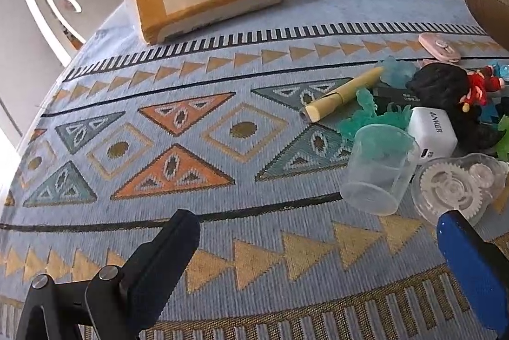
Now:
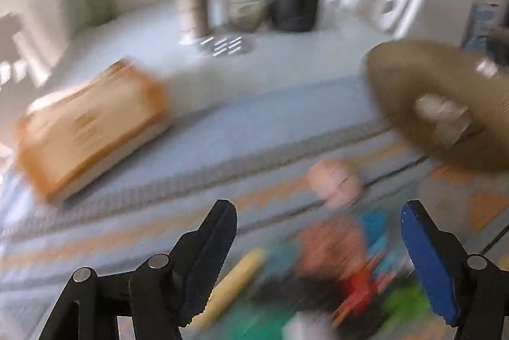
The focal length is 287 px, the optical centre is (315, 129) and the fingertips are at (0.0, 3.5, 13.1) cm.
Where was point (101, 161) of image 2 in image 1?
[217, 7]
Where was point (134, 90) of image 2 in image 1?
out of view
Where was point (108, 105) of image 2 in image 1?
out of view
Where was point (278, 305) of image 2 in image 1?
[400, 101]
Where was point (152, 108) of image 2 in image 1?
out of view
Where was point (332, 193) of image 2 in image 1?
[435, 54]
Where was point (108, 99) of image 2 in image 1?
out of view
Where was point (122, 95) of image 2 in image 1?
out of view
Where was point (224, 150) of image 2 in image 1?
[337, 17]
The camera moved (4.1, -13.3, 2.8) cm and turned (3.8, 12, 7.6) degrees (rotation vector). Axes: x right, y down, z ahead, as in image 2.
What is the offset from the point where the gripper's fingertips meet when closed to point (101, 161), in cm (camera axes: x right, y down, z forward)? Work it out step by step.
Match in image 1: (217, 7)
Lens distortion: too large to triangulate
Estimated depth ≈ 24.1 cm
Right of the camera ≈ -22.9 cm
Down from the camera ≈ 3.4 cm
Offset = (right, down, depth) − fingertips = (-22.9, 3.4, 24.1) − (0.0, 3.5, 13.1) = (-22.9, -0.1, 11.0) cm
Between the fingers? no
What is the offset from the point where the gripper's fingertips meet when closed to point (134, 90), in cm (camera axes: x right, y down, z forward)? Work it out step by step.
Match in image 1: out of view, so can't triangulate
Estimated depth ≈ 25.9 cm
Right of the camera ≈ -19.3 cm
Down from the camera ≈ -4.1 cm
Offset = (right, down, depth) − fingertips = (-19.3, -4.1, 25.9) − (0.0, 3.5, 13.1) = (-19.3, -7.6, 12.8) cm
Between the fingers? no
